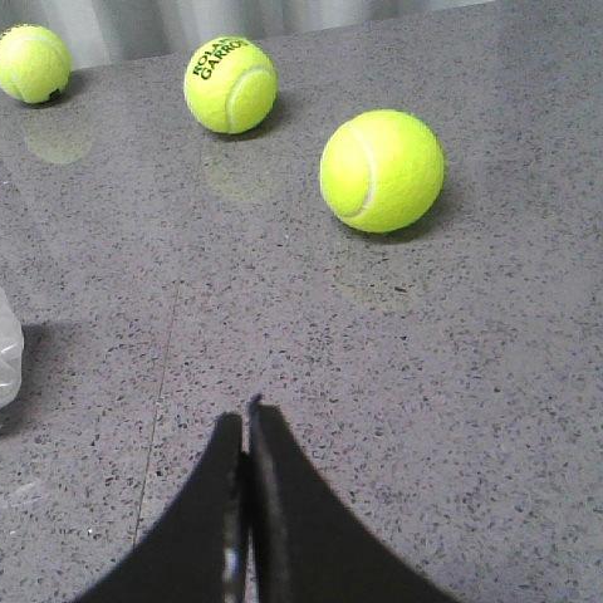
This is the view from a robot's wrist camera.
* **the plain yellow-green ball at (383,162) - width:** 6.5 centimetres
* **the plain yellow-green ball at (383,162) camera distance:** 31.9 centimetres
